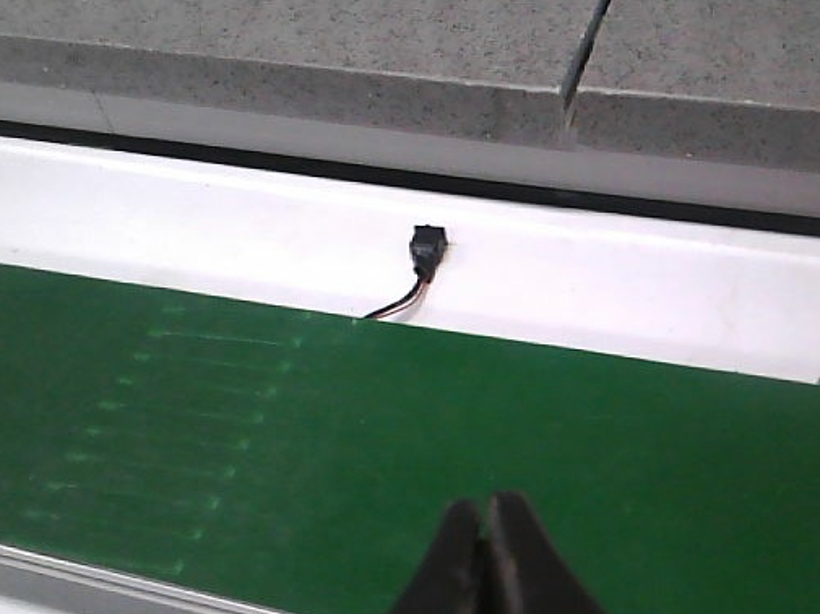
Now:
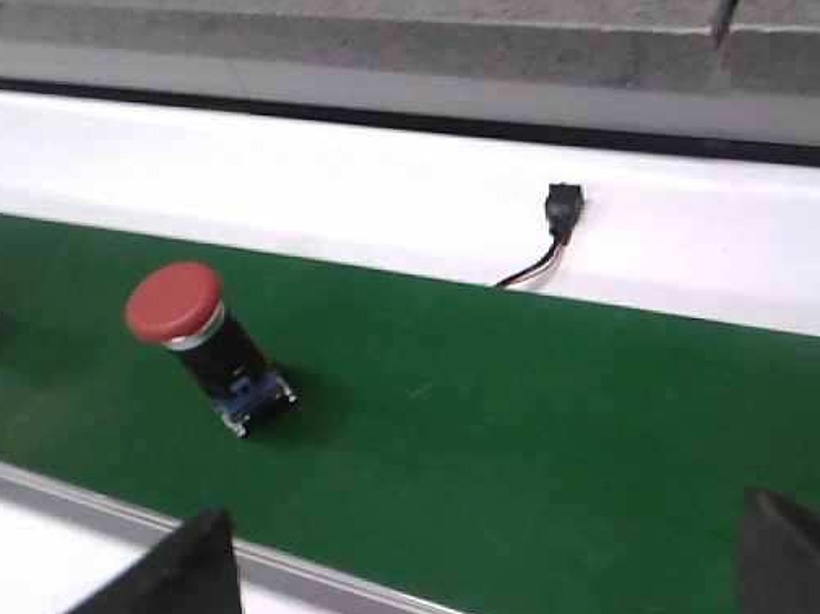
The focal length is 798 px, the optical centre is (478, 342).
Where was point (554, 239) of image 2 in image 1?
[418, 277]
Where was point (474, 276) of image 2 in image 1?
[343, 309]
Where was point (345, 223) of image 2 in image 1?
[211, 256]
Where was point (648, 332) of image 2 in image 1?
[500, 355]
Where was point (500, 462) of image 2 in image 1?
[360, 476]
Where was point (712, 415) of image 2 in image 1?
[555, 428]
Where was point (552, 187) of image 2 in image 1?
[417, 228]
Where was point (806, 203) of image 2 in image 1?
[644, 249]
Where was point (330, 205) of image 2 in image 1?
[197, 239]
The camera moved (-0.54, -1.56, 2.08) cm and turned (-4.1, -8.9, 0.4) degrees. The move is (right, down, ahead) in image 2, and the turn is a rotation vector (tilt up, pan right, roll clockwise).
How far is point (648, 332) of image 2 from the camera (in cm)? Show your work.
Same point in image 1: (500, 355)
Lens distortion: small
With the camera's turn undone = (500, 355) rotated by (4.1, 8.9, -0.4) degrees = (626, 297)
Disparity in y = 297 - 332 = -35 px
Pixels from centre = 297 - 342 = -45 px
Depth = (focal length * move down - pixels from centre * move ahead) / disparity = (798 * (-1.56) - (-45) * 2.08) / (-35) = (-1244.88 - (-93.6)) / (-35) = -1151.28 / (-35) = 32.9 cm
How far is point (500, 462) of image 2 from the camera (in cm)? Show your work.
Same point in image 1: (360, 476)
Lens distortion: small
With the camera's turn undone = (360, 476) rotated by (4.1, 8.9, -0.4) degrees = (486, 417)
Disparity in y = 417 - 462 = -45 px
Pixels from centre = 417 - 342 = 75 px
Depth = (focal length * move down - pixels from centre * move ahead) / disparity = (798 * (-1.56) - 75 * 2.08) / (-45) = (-1244.88 - 156) / (-45) = -1400.88 / (-45) = 31.1 cm
